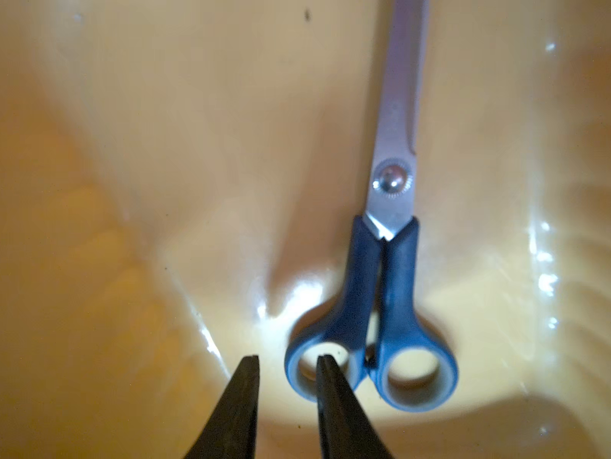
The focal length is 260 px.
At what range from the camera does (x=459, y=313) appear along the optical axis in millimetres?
105

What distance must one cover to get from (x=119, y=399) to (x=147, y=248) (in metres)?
0.050

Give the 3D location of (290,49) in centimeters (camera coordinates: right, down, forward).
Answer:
(-0.5, -5.0, 7.6)

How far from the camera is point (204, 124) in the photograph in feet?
0.276

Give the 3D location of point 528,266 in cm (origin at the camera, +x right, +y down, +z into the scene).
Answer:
(7.7, 1.2, 9.6)

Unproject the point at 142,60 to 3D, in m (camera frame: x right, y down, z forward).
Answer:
(-0.053, -0.051, 0.078)

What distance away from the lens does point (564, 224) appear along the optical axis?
9.1 cm

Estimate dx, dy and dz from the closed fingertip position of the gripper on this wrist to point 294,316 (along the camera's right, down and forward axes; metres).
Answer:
(0.003, -0.016, 0.013)

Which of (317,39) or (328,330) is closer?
(317,39)

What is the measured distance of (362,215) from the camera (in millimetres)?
92

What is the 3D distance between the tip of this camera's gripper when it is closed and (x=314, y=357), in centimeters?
2.0

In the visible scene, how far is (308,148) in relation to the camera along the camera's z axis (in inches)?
3.37

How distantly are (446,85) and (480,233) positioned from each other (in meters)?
0.047

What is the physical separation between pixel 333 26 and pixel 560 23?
0.058 metres

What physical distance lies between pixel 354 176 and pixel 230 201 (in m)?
0.045

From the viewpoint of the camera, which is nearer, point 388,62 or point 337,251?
point 388,62

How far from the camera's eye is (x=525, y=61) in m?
0.075

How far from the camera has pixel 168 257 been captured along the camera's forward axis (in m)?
0.102

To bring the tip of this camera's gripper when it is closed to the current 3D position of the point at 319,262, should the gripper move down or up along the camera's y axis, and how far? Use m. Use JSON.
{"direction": "up", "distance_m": 0.038}

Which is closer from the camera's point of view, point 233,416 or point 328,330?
point 233,416

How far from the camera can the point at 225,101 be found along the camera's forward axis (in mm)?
81

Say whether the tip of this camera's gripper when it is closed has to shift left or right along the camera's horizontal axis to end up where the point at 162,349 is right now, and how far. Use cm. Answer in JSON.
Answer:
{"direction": "left", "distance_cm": 5.2}

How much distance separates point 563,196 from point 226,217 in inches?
4.37

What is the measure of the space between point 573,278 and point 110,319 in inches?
6.42

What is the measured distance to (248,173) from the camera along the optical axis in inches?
3.52
